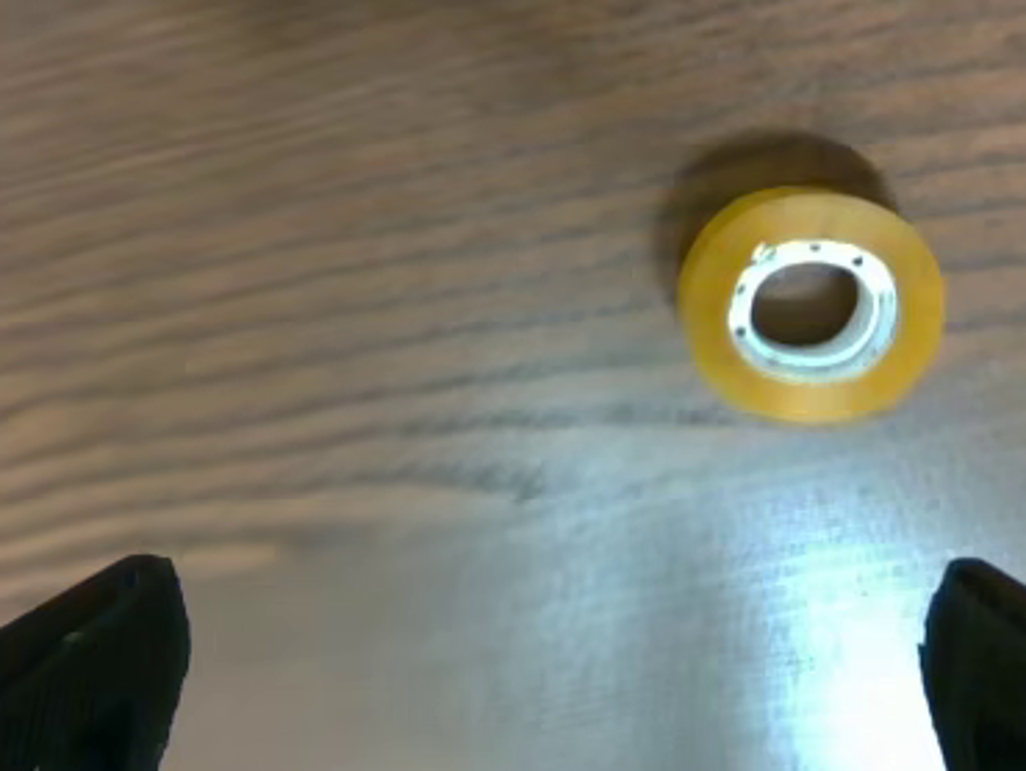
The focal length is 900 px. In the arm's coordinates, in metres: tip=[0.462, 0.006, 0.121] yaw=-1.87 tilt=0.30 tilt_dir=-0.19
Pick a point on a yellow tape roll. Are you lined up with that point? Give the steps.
Yellow tape roll: pixel (827, 384)
Spot straight below the gripper: (562, 349)
Offset right in the picture ≈ 0.058 m
Offset up in the picture ≈ -0.003 m
Picture right, in the arm's axes = (cos(yaw), sin(yaw)) = (cos(-1.87), sin(-1.87)) = (-0.295, -0.956)
Picture up, in the arm's axes = (-sin(yaw), cos(yaw)) = (0.956, -0.295)
Move = offset right × picture right + offset up × picture up = 0.058 × (-0.295, -0.956) + (-0.003) × (0.956, -0.295) = (-0.020, -0.055) m
New position = tip + move = (0.462, 0.006) + (-0.020, -0.055) = (0.442, -0.049) m
Distance to move = √((-0.020)² + (-0.055)²) = 0.059 m
Lined up (within 0.02 m)? 0.059 ≥ 0.02, so no
